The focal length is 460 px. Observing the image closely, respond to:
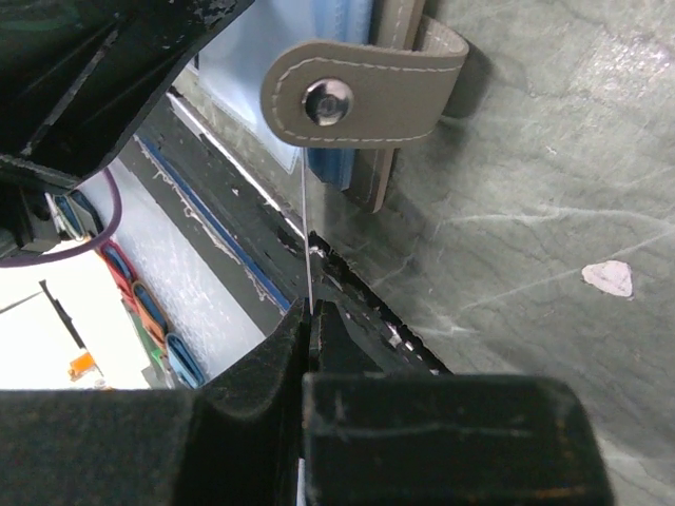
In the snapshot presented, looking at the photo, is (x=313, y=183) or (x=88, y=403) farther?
(x=313, y=183)

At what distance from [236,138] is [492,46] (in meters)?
0.134

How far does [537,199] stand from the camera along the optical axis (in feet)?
0.336

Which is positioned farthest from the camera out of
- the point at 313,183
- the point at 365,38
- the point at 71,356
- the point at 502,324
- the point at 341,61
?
the point at 71,356

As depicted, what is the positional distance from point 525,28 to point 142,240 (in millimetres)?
444

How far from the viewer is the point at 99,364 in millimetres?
2553

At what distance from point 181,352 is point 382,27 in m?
0.543

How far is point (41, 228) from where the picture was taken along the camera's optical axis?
0.132 meters

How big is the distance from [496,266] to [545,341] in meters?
0.023

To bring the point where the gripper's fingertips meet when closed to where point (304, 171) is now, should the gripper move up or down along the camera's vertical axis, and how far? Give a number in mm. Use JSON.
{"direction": "up", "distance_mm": 47}

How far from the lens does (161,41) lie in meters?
0.129

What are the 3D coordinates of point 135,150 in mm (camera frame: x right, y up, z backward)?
(-143, 73, -322)

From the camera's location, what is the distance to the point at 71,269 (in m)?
2.618

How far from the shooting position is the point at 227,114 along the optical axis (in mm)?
198

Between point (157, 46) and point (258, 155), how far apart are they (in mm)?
69

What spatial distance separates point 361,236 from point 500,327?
2.25 inches

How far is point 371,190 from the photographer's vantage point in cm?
13.6

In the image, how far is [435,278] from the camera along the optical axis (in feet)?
0.468

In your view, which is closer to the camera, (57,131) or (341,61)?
(341,61)

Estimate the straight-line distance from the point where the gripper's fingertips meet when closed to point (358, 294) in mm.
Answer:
37

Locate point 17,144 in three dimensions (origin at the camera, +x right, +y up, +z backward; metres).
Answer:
(-0.085, 0.029, -0.120)

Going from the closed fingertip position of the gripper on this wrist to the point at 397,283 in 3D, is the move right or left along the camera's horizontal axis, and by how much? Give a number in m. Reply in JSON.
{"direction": "right", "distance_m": 0.027}

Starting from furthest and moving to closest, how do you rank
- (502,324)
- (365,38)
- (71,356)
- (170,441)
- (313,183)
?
(71,356)
(313,183)
(502,324)
(365,38)
(170,441)

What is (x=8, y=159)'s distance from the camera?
118mm

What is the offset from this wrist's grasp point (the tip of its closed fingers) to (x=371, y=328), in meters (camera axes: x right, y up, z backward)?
(0.020, -0.013, -0.037)

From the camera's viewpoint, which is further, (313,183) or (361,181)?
(313,183)

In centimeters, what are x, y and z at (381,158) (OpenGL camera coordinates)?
(1.2, 2.6, -12.4)
